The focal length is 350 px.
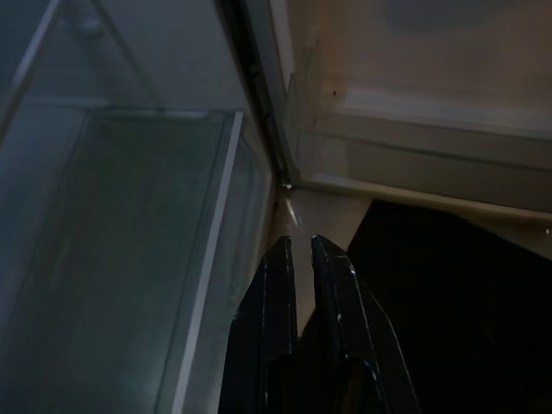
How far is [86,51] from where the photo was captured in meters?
0.42

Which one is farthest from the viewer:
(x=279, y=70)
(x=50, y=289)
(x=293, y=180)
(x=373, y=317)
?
(x=293, y=180)

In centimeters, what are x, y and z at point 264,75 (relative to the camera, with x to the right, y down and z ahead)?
(-1.5, -15.5, 40.4)

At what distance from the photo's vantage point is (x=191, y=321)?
45.5cm

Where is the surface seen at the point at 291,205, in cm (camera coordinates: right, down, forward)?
(2.9, -0.6, 76.1)

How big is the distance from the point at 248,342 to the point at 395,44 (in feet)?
1.16

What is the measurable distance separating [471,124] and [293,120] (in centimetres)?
21.1

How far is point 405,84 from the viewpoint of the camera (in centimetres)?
38.9

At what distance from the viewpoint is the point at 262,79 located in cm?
41.4

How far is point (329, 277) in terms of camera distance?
8.2cm

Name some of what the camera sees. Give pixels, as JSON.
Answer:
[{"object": "clear drawer", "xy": [129, 259]}]

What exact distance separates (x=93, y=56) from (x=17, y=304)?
0.38 meters

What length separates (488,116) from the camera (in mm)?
392

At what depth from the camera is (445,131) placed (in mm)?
412

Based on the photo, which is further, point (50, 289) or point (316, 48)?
point (50, 289)

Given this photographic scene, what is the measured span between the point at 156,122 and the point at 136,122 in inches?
1.40

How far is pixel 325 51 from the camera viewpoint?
1.228 feet

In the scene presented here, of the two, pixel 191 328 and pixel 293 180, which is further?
pixel 293 180
